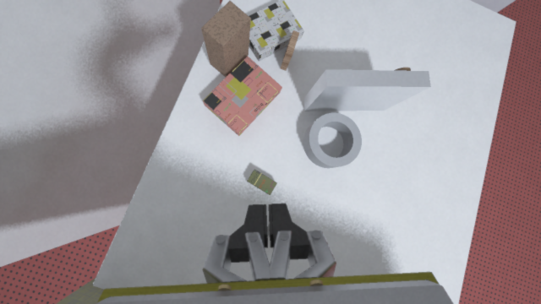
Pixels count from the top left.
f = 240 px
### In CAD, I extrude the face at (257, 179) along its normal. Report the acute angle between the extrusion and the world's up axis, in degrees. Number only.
1

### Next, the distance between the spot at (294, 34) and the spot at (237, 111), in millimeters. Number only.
195

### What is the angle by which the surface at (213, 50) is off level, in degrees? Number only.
90

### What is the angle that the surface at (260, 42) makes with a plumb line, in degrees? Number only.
90

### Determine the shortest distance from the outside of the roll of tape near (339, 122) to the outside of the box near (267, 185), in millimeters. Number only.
91

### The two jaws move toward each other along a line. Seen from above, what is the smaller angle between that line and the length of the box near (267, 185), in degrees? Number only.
33

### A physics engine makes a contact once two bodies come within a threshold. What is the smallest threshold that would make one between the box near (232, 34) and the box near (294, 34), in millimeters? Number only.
78

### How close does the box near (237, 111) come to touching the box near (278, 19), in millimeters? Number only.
21

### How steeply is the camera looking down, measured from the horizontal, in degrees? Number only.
79

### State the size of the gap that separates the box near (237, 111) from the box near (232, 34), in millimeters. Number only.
8

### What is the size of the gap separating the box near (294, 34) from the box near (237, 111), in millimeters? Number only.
43

